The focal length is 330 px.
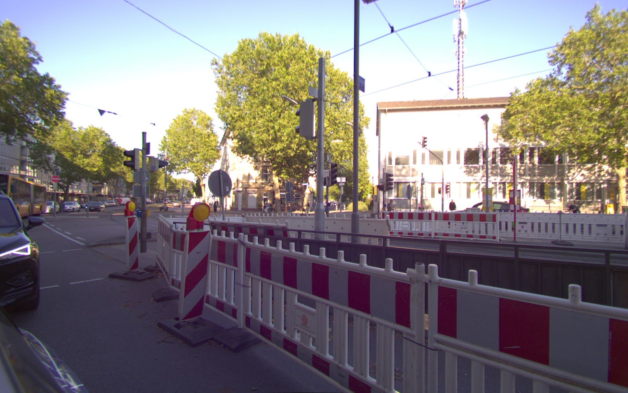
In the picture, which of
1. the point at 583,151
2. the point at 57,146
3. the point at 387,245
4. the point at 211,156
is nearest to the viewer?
the point at 387,245

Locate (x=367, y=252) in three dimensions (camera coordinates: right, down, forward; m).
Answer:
(1.78, 1.68, 10.02)

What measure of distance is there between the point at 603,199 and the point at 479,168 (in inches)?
492

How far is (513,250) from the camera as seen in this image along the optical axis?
10.1 meters

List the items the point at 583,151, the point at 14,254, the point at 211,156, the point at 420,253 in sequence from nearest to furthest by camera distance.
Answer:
the point at 14,254
the point at 420,253
the point at 583,151
the point at 211,156

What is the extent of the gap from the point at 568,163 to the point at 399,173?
17.4 metres

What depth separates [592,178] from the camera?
3415 cm

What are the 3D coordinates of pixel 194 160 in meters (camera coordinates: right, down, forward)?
(-21.02, -6.23, 59.75)

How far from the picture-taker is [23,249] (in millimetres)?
4137

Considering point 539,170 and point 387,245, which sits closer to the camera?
point 387,245

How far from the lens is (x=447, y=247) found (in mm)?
11259

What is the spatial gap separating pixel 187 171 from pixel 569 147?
57807 mm

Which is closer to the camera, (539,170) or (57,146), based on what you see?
(539,170)

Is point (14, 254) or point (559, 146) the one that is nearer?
point (14, 254)

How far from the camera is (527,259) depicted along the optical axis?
878cm

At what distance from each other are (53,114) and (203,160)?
1044 inches

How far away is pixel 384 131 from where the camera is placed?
3824 cm

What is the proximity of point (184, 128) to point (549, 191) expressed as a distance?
5653 centimetres

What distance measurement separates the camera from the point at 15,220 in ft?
15.7

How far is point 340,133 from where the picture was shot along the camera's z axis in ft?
150

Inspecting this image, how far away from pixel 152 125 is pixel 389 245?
15.8 metres

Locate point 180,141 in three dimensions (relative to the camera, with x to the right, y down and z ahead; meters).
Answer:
(-22.98, -9.36, 58.29)

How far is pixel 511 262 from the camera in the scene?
8.38 meters
